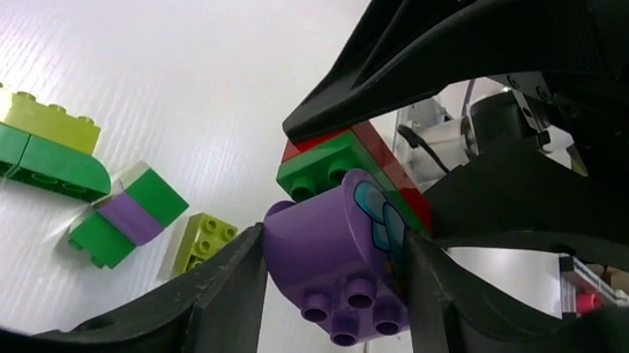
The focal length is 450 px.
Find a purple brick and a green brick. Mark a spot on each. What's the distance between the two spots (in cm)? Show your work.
Purple brick: pixel (334, 243), depth ≈ 12.8 cm
Green brick: pixel (149, 189), depth ≈ 25.5 cm
Difference in the image plane ≈ 11.2 cm
Depth difference = 25.5 - 12.8 = 12.7 cm
Straight-line distance = √(difference in the image plane² + depth difference²) = √(11.2² + 12.7²) = 16.9 cm
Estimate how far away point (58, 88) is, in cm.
28.7
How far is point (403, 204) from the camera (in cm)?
17.1
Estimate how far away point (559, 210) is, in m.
0.163
